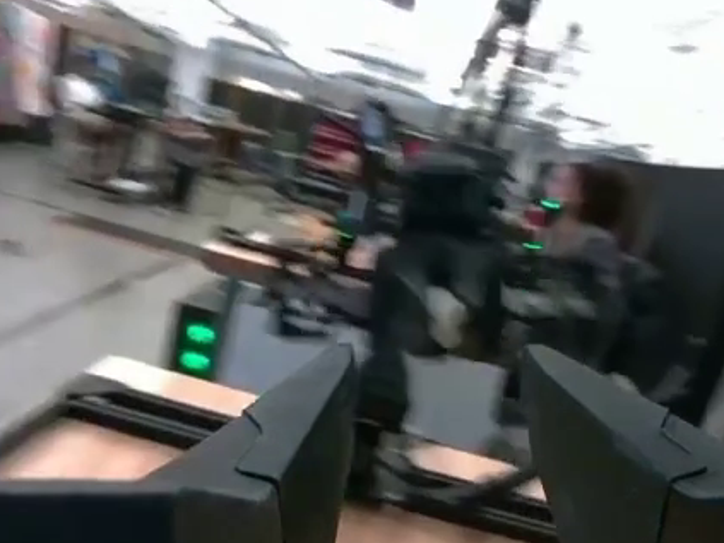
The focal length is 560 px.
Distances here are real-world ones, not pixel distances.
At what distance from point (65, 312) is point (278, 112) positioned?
306.3 centimetres

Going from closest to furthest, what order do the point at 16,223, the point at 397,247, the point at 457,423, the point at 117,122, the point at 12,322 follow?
the point at 397,247 → the point at 457,423 → the point at 12,322 → the point at 16,223 → the point at 117,122

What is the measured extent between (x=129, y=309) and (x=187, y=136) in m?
2.81

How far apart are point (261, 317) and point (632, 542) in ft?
5.37

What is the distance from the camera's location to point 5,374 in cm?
230.7

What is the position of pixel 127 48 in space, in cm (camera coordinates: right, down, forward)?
(-223.1, -212.6, 542.1)

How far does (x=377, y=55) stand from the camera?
200.81 inches

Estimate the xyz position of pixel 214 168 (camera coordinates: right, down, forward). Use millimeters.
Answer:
(-1448, -1016, 5589)

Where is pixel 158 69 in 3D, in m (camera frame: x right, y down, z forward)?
(-1.943, -1.935, 5.426)

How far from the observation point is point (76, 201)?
17.119 ft

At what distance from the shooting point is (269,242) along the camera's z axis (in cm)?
197.6

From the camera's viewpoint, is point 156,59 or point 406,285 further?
point 156,59

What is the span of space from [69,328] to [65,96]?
3.70 m

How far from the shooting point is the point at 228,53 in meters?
5.30

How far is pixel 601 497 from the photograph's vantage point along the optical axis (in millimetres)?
71

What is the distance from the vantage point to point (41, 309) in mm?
2956

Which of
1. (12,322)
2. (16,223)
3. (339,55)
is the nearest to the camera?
(12,322)

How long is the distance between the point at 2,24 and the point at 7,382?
15.108 ft

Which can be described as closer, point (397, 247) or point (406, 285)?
point (406, 285)

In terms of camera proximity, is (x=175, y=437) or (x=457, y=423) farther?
(x=457, y=423)

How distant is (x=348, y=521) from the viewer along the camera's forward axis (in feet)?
2.06

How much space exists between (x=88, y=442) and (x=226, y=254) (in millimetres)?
1083

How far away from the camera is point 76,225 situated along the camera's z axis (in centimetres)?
458.8
